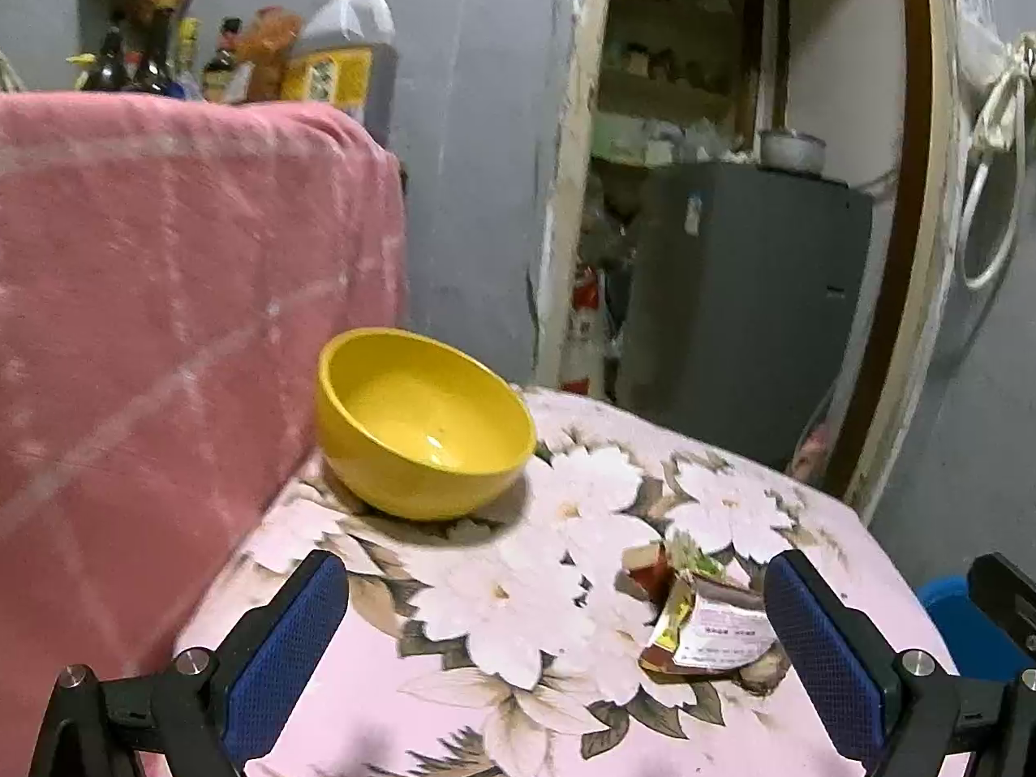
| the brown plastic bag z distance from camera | 404 mm |
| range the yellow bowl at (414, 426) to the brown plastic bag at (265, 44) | 522 mm |
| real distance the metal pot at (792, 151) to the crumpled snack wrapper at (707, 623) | 1303 mm |
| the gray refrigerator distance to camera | 1074 mm |
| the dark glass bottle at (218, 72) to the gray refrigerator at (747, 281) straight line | 1123 mm |
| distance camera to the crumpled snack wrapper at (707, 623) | 223 mm |
